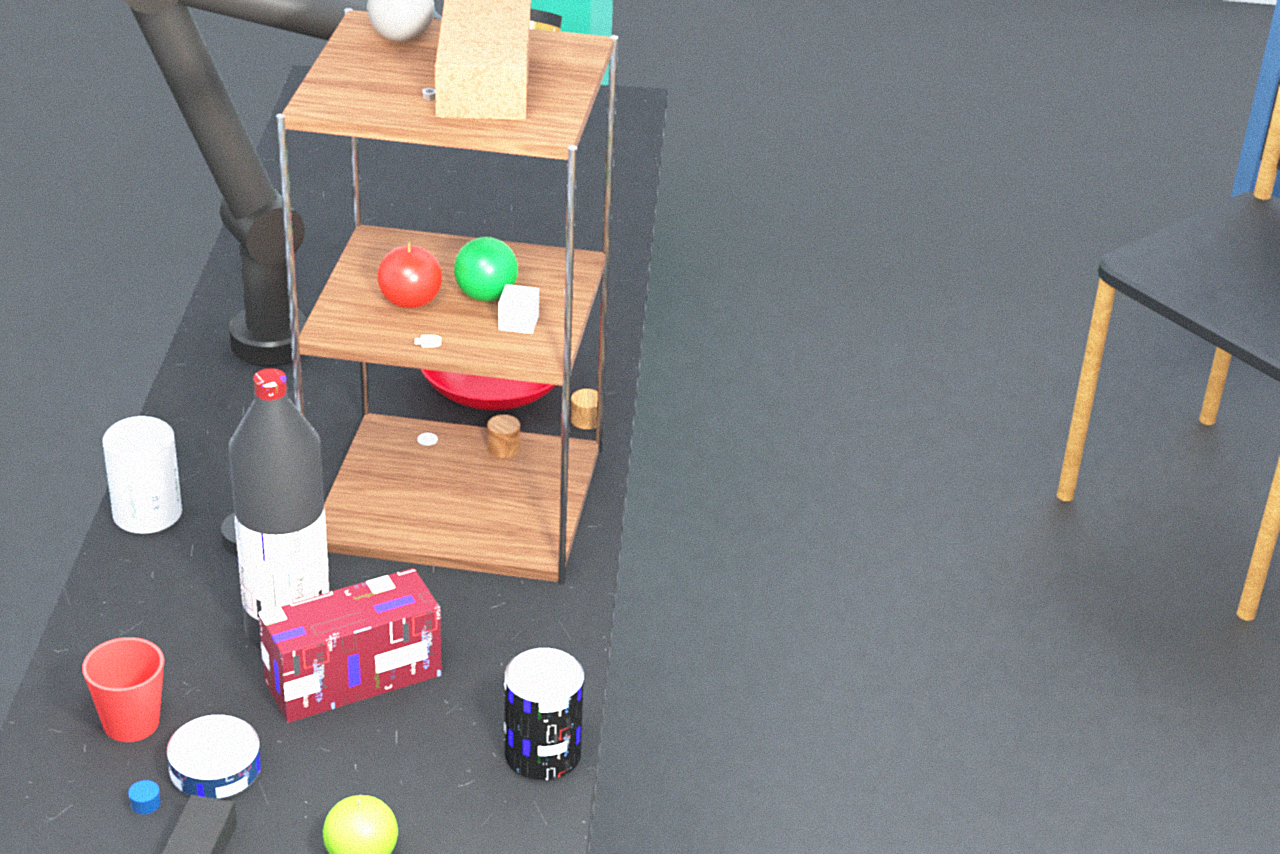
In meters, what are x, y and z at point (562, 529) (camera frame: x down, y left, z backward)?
(0.107, 0.081, -2.194)

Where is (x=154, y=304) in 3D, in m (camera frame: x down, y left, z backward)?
(-0.229, 0.909, -3.918)

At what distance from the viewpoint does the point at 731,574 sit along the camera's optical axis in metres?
3.343

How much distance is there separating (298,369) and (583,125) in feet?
1.298

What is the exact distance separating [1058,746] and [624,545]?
77.0 cm

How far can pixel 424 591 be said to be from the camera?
81.83 inches

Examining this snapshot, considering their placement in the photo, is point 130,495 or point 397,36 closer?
point 397,36

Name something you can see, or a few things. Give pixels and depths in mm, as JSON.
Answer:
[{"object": "ball", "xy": [485, 268], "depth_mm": 2145}]

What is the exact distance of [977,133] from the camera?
4.621 m

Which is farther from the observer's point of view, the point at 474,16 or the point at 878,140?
the point at 878,140

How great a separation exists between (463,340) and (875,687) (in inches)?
48.83

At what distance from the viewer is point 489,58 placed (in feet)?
6.422

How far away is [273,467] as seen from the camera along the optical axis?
1.994 meters

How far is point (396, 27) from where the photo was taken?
206.7 centimetres

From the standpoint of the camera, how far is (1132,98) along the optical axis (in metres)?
4.795

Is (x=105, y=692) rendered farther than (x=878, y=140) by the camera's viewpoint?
No

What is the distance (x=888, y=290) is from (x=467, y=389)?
5.605 feet

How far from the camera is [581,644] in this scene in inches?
85.07
